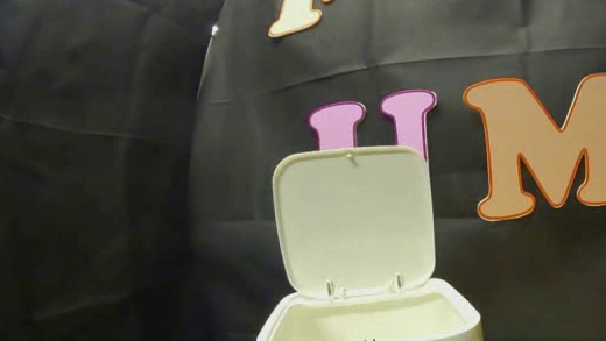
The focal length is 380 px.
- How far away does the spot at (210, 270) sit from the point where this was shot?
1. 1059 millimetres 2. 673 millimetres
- 1
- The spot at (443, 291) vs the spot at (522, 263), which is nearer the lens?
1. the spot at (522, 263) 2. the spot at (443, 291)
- 2
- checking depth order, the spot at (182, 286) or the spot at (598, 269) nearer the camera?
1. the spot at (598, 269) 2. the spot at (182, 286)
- 1
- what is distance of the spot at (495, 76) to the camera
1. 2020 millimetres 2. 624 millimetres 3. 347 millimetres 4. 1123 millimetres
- 2
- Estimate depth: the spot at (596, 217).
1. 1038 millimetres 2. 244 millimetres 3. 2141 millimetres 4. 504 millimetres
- 4
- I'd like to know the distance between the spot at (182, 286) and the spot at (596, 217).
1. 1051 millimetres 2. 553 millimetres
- 1
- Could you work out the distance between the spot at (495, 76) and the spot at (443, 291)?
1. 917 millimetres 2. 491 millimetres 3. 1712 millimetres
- 2
